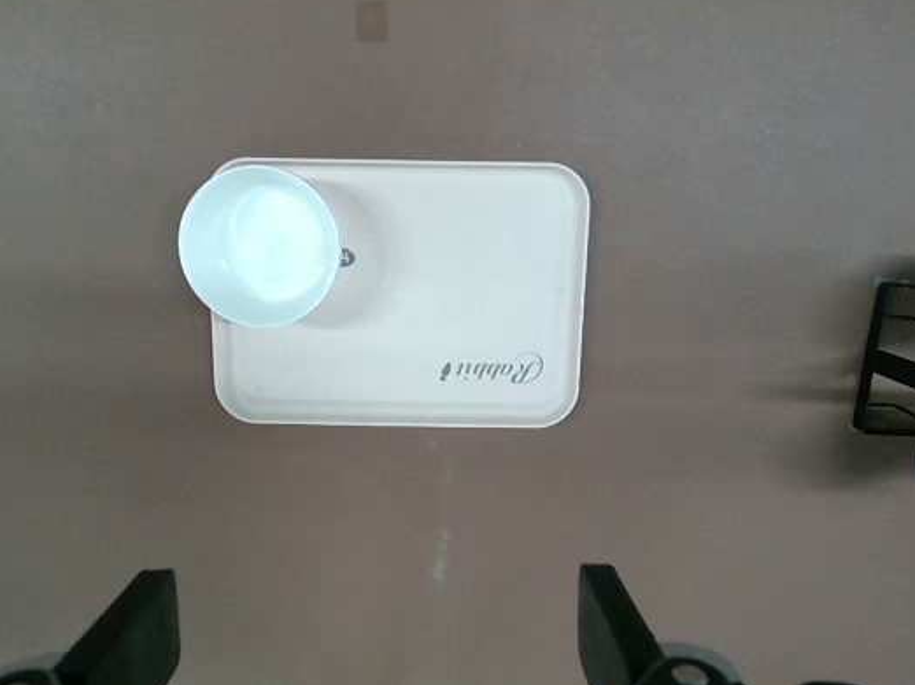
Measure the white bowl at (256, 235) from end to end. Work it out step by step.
True size ≈ 12.0 cm
Edges: (201, 187), (317, 304)
Size in pixels = √((317 − 201)² + (304 − 187)²) = 165 px
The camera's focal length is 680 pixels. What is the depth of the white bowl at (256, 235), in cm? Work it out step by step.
Distance from the camera = focal length × true size ÷ size in pixels = 680 × 12.0 ÷ 165 = 49.5 cm
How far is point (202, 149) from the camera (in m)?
0.542
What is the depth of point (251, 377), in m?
0.579
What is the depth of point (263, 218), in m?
0.535
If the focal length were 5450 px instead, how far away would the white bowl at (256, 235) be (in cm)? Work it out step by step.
Distance from the camera = focal length × true size ÷ size in pixels = 5450 × 12.0 ÷ 165 = 396.4 cm
